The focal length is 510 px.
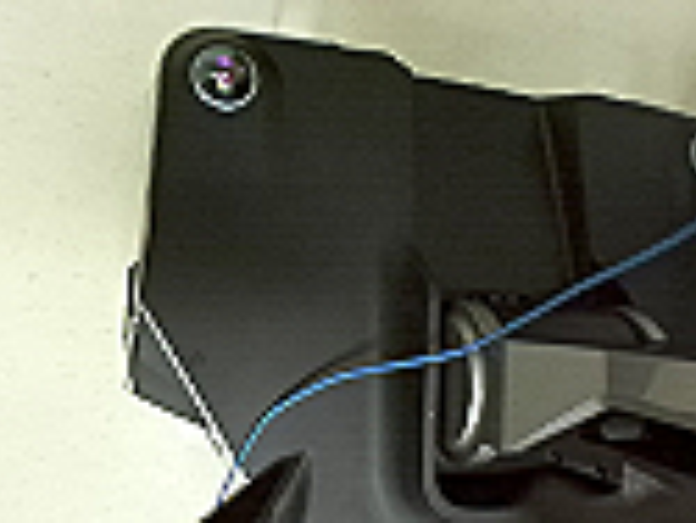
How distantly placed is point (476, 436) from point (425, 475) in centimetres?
5.8

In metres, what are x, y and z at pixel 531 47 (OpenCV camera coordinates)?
(0.320, -0.373, 0.857)

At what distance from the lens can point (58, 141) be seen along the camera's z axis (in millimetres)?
672

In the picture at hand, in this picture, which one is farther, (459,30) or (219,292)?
(459,30)

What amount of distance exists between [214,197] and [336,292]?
0.12m

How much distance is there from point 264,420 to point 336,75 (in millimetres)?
296

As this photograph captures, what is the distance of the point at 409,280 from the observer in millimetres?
415

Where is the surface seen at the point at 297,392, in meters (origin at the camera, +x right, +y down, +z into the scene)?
(-0.037, 0.100, 0.388)

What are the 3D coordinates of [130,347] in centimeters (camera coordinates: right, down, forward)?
(-16.5, 6.6, 40.0)

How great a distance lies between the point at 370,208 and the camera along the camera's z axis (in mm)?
435

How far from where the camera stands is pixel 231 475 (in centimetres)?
38.6

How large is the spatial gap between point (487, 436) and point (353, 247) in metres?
0.18

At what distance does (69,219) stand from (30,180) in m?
0.07

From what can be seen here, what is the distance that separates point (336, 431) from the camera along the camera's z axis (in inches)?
16.10

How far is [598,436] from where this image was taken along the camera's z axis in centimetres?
29.4

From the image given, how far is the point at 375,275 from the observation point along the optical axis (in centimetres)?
42.5

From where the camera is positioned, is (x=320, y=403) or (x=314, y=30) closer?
(x=320, y=403)

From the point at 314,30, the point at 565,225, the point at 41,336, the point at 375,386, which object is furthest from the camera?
the point at 314,30

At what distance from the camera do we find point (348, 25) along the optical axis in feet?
2.53

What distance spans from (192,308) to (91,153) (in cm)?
39.0

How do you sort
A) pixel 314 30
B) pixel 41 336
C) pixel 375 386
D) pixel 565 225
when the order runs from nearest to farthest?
pixel 375 386 → pixel 565 225 → pixel 41 336 → pixel 314 30

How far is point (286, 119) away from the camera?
43.3 centimetres

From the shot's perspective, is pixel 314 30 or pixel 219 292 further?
pixel 314 30
